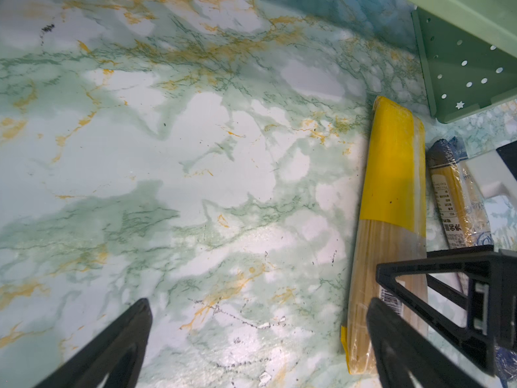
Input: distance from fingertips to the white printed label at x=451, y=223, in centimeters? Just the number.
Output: 31.3
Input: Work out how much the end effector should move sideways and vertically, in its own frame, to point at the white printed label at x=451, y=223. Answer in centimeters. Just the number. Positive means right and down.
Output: 25.0, 8.5
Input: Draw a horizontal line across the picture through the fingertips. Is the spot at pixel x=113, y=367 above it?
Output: no
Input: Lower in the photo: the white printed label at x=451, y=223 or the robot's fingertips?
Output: the robot's fingertips
